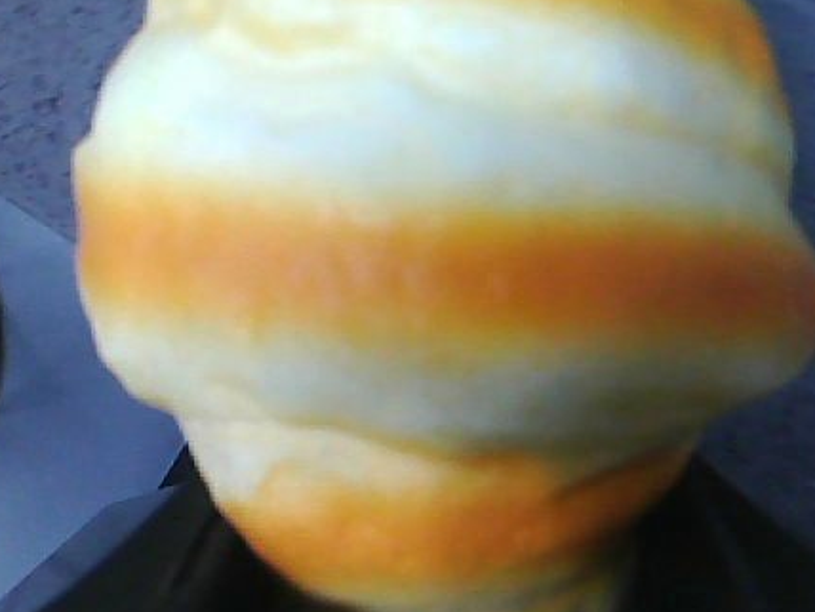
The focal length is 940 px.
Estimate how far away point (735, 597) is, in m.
0.075
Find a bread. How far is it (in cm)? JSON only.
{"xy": [442, 243], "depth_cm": 6.9}
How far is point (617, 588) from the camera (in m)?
0.076
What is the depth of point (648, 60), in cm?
7.7
